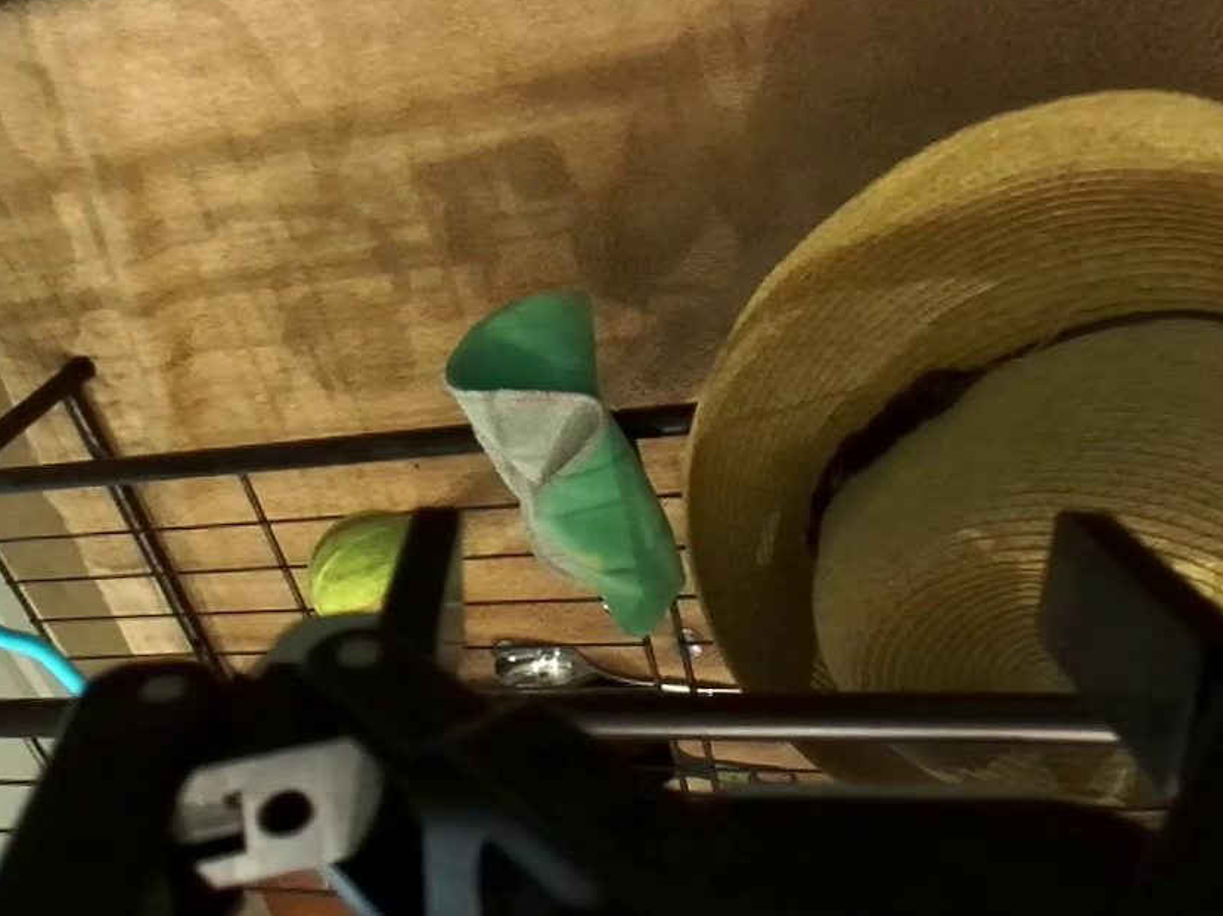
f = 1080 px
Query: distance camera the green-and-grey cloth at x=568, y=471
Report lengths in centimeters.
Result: 45.6 cm.
